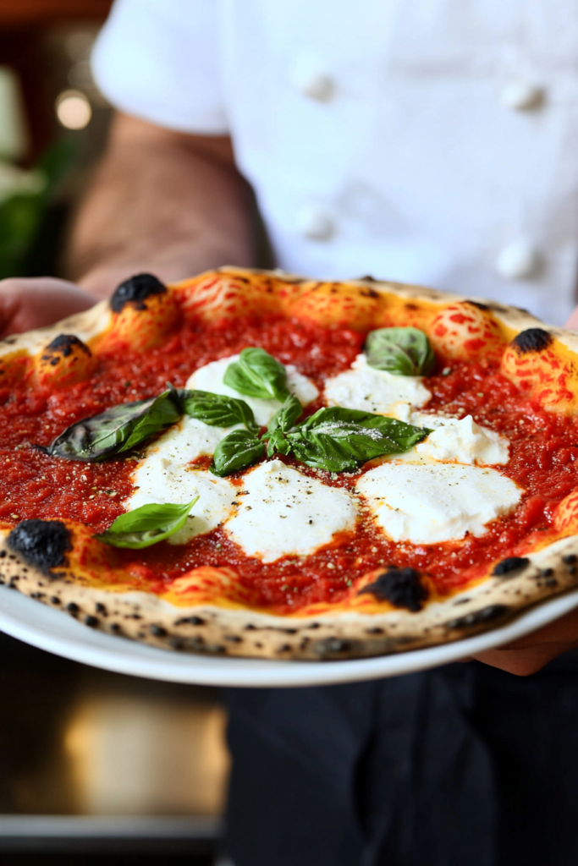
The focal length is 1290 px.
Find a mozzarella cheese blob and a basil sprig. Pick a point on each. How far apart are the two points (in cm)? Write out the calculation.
Mozzarella cheese blob: pixel (436, 500), depth ~ 59.9 cm
Basil sprig: pixel (320, 440), depth ~ 63.9 cm
Offset in the image plane ~ 6.0 cm
Depth offset = 63.9 - 59.9 = 4.0 cm
Total distance = sqrt(offset in the image plane**2 + depth offset**2) = sqrt(6.0**2 + 4.0**2) = 7.2 cm
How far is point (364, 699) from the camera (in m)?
0.772
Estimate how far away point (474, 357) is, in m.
0.716
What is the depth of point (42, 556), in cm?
56.3
